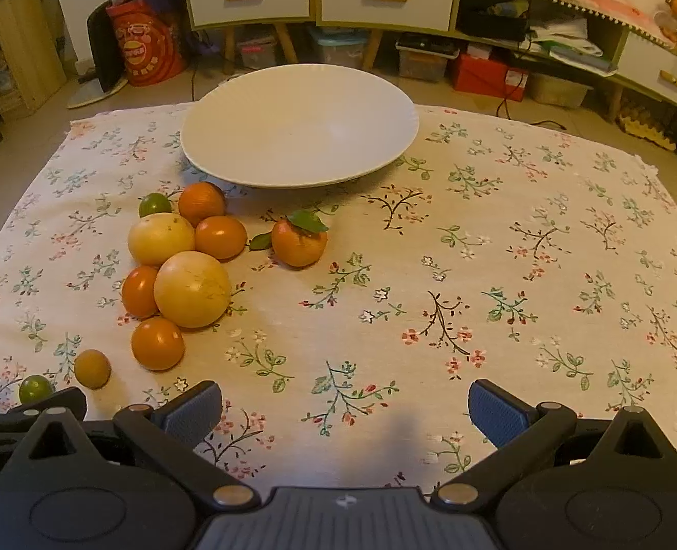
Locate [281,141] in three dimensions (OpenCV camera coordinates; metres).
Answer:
(-0.055, -0.129, 0.350)

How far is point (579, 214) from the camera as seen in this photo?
0.986 feet

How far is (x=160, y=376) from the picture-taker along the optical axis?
0.221 metres

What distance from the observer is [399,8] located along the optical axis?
2.823 feet

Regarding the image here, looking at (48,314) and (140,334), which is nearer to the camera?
(140,334)

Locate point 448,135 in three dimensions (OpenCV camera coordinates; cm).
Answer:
(11.1, -14.3, 36.0)

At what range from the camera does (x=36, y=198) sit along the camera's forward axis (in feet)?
1.053

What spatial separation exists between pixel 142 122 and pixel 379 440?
0.429 m

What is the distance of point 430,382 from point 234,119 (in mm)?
298

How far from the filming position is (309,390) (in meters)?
0.218

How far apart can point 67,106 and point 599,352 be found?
5.650 feet

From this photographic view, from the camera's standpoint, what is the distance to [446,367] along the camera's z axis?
0.220m

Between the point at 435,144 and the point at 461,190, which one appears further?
the point at 435,144

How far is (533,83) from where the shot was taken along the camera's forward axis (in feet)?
3.272

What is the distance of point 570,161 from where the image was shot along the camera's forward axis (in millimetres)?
349

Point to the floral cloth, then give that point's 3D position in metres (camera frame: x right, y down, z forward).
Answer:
[526, 265], at (0.142, -0.009, 0.264)

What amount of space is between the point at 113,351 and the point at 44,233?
174 mm
